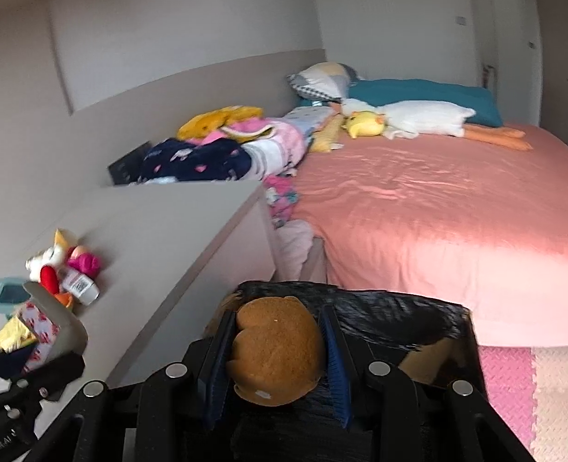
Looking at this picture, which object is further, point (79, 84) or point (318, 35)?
point (318, 35)

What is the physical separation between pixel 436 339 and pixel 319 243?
512mm

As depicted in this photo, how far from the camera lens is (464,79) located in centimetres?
202.7

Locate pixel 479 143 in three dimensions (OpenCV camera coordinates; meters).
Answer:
(0.969, -0.446, 1.118)

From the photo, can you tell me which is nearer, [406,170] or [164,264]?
[164,264]

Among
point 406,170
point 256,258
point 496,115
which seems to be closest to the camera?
point 256,258

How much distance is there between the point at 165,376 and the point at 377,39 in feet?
9.55

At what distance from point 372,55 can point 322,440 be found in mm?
2856

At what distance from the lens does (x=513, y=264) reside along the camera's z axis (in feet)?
1.96

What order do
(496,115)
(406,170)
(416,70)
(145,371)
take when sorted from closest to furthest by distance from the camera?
1. (145,371)
2. (406,170)
3. (496,115)
4. (416,70)

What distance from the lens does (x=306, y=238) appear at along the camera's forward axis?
0.77 meters

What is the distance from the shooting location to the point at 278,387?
0.08m

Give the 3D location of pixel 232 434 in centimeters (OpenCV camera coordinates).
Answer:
(-8.2, 32.0, 36.0)

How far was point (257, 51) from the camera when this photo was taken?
1272 mm

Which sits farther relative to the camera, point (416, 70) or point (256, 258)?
point (416, 70)

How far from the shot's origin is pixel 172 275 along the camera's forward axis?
0.29m

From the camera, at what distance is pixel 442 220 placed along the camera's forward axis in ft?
2.41

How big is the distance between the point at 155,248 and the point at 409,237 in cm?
64.1

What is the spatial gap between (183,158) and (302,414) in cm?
58.9

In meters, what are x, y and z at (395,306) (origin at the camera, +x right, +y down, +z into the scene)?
(0.135, 0.090, 0.315)

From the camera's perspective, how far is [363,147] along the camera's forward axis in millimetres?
1225

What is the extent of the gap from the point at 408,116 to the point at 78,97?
1402 mm

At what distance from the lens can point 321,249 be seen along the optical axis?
80.0 cm
